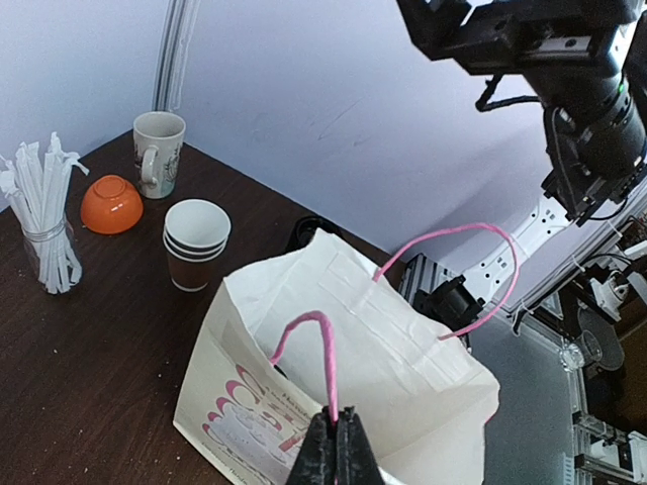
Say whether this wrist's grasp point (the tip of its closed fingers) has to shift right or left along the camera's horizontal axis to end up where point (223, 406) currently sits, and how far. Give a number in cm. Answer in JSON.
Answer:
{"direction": "left", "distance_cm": 8.6}

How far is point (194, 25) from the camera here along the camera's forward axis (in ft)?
1.944

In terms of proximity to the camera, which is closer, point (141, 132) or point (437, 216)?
point (141, 132)

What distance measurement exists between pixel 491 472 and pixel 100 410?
1.947 ft

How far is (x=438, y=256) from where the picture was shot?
0.753m

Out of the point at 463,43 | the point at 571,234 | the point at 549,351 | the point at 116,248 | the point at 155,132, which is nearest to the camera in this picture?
the point at 463,43

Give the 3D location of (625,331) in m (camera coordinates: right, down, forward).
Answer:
(2.520, 0.685, 2.134)

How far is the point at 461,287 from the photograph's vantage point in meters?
0.492

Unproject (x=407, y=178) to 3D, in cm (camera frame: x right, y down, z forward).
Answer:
(15.1, -15.0, 66.7)

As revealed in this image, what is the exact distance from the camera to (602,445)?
0.560 metres

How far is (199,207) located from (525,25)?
42.1 centimetres

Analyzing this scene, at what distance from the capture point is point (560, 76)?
0.123m

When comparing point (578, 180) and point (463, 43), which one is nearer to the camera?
point (463, 43)

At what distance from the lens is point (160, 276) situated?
473mm

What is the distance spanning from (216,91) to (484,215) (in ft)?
2.113

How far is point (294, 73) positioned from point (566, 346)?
3.051 feet

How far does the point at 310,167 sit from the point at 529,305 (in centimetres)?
60.0

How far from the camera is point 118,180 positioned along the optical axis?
48.7 cm

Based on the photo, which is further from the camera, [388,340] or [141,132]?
[141,132]

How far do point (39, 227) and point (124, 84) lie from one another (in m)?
0.448

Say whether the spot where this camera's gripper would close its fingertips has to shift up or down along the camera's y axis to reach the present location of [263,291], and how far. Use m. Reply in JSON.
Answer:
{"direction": "up", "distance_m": 0.024}

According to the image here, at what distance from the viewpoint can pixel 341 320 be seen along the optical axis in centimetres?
27.0

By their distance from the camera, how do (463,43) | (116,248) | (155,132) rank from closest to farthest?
1. (463,43)
2. (116,248)
3. (155,132)

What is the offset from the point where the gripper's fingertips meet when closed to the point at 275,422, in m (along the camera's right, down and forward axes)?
(-0.039, 0.058, 0.107)

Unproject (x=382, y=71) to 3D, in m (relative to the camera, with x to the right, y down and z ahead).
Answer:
(0.090, -0.331, 0.557)

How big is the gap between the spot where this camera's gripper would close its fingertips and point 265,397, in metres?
0.114

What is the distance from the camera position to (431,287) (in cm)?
69.4
